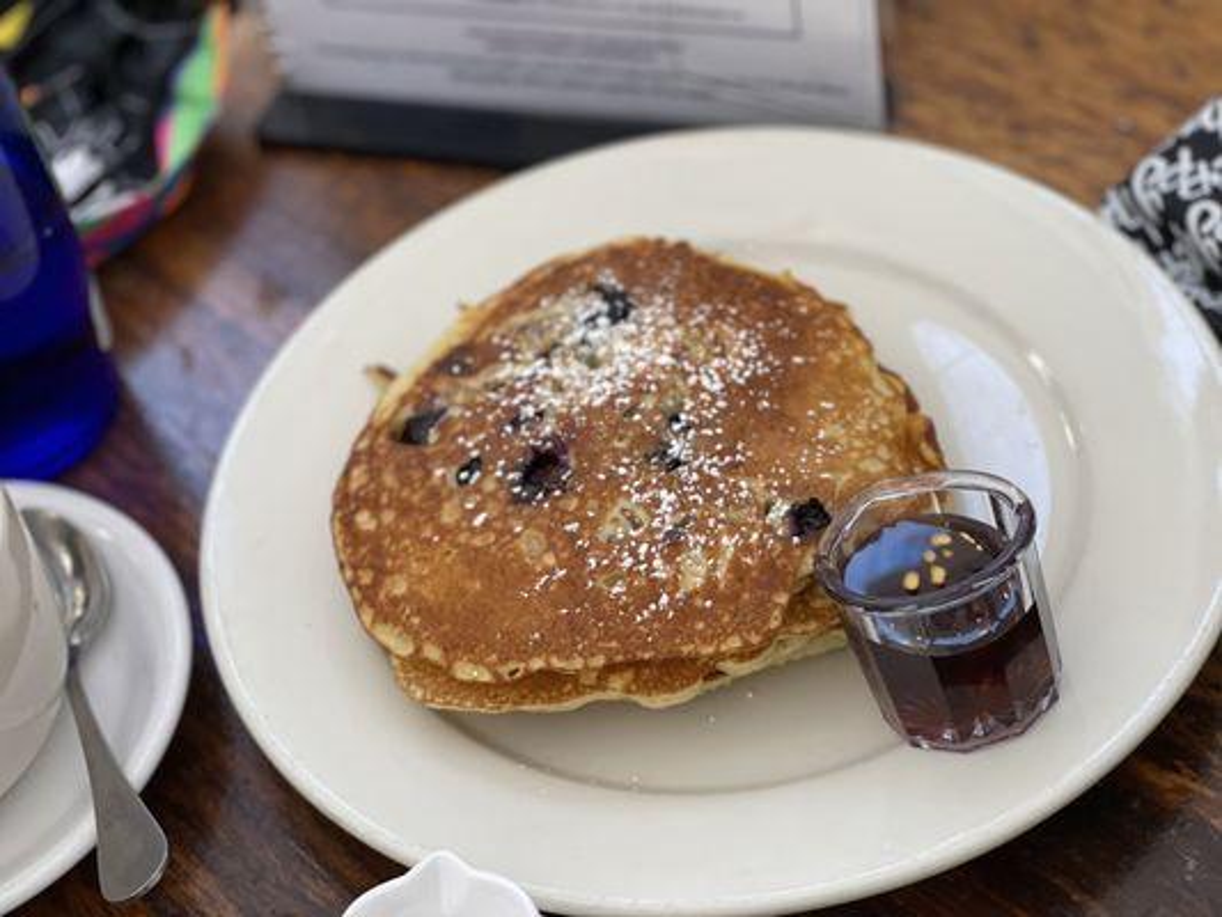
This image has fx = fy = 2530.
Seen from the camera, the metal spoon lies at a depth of 0.660 metres.
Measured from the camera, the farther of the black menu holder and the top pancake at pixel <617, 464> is the black menu holder.
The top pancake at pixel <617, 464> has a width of 0.153 metres.
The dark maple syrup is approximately 0.045 metres in width.
